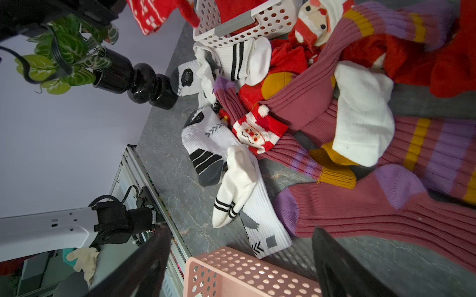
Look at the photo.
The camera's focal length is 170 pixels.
Input: Project the fingertip-to-white sock at (366,125) vector onto the approach axis: how long is it in centimetres? Format: JSON
Output: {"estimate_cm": 12.9}
Input: The white sock at (366,125) relative to the end effector axis, up/down, as seen from the wrist camera in centimetres? Format: JSON Positive means up.
Output: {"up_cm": 1.7}
Input: Side offset from my fingertips to the white sock at (366,125) in centimetres? Format: JSON Use signs: + is right.
Output: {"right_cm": 15.2}
